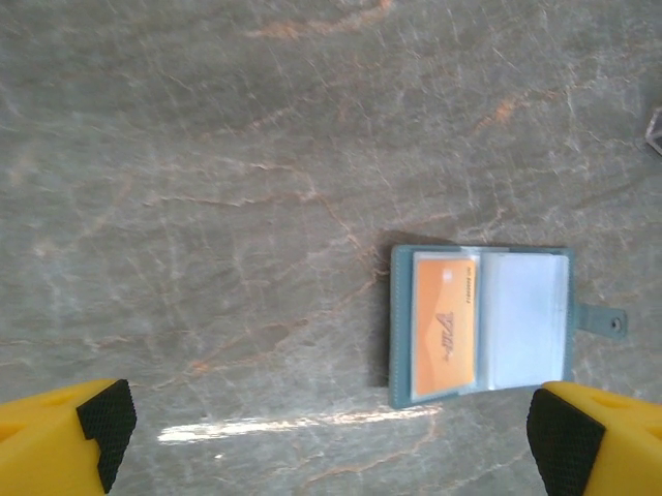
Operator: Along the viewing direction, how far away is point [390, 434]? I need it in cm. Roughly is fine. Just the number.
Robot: 28
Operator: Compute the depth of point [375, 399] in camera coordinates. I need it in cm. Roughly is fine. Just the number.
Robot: 27
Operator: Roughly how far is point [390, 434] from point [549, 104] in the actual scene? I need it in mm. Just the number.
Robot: 268
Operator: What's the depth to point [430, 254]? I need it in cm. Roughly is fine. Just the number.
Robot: 26
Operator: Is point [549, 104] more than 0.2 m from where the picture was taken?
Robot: Yes
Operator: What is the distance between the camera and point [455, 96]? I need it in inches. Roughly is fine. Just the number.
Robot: 11
